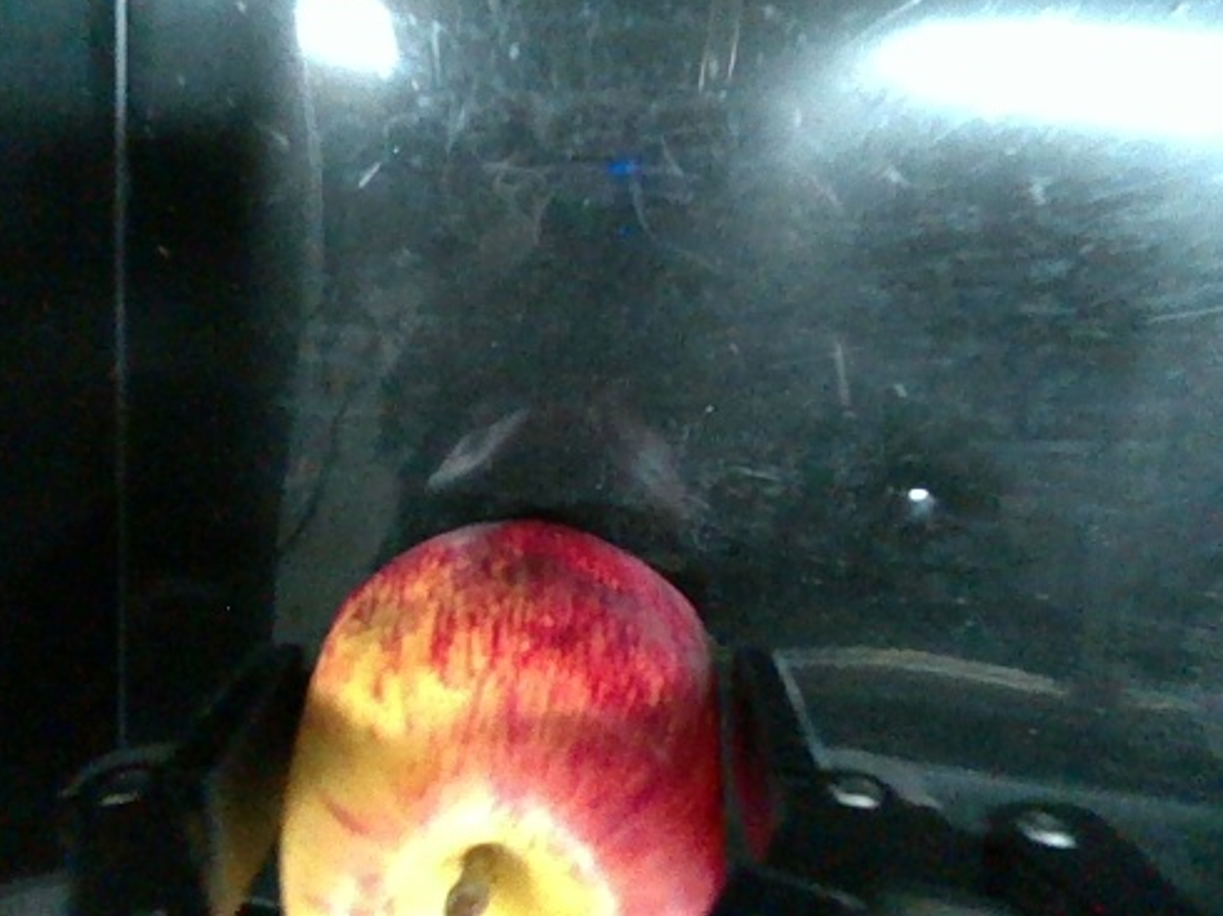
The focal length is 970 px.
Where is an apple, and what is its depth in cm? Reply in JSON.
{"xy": [505, 782], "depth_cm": 11.8}
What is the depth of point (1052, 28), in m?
0.152
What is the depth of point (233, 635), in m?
0.192
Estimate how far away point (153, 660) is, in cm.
19.5
